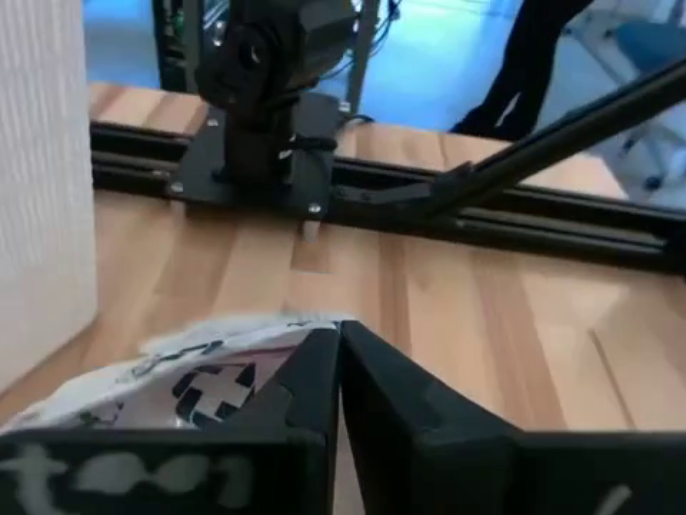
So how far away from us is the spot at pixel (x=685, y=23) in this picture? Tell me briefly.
Approximately 2.21 m.
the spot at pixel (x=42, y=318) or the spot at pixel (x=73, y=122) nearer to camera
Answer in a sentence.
It's the spot at pixel (x=73, y=122).
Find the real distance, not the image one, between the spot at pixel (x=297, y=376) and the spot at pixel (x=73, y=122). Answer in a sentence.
I get 0.17 m.
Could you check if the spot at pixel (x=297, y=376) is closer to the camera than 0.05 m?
No
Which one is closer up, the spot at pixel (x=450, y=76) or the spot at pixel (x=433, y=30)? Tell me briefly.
the spot at pixel (x=450, y=76)
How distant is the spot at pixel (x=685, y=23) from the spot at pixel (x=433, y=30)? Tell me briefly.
Straight line: 1.34 m.
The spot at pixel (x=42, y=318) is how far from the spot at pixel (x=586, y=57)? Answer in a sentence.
I get 3.16 m.
